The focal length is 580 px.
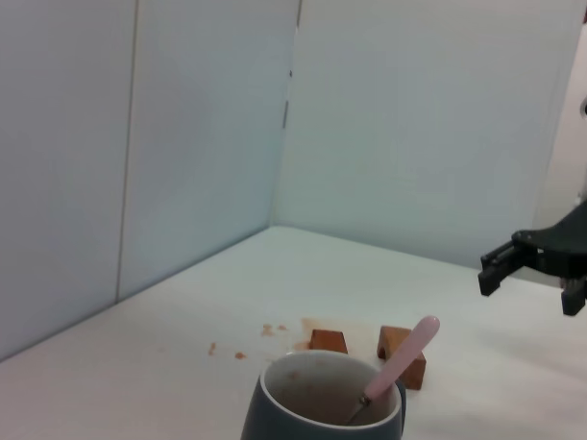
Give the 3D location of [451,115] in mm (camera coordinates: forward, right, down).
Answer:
(865, 231, -153)

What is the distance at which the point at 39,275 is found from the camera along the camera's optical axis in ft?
1.61

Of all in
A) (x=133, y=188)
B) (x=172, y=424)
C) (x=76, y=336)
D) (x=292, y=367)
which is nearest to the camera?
(x=292, y=367)

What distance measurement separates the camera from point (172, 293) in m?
0.64

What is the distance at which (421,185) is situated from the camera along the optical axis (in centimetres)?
89.6

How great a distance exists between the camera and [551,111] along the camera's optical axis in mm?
833

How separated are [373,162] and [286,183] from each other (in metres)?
0.14

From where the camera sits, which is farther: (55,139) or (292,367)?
(55,139)

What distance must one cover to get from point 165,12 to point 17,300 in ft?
0.99

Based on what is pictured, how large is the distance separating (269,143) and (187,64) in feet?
0.89

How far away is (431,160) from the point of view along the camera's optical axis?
884 mm

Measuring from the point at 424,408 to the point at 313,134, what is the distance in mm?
533

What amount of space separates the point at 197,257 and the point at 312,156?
0.931 ft

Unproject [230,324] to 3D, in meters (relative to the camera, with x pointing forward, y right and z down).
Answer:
(0.585, -0.064, 0.105)

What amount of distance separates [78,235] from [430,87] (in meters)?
0.56

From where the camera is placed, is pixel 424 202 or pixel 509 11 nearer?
pixel 509 11

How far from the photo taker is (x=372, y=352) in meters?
0.56

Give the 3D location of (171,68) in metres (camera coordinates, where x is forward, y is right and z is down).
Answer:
(0.604, -0.126, -0.156)

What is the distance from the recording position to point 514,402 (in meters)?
0.51

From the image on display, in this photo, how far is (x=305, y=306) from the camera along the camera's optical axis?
2.140ft

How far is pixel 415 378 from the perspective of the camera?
1.649 feet

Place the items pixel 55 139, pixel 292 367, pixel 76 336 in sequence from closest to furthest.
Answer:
pixel 292 367
pixel 55 139
pixel 76 336

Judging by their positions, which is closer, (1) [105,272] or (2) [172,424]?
(2) [172,424]
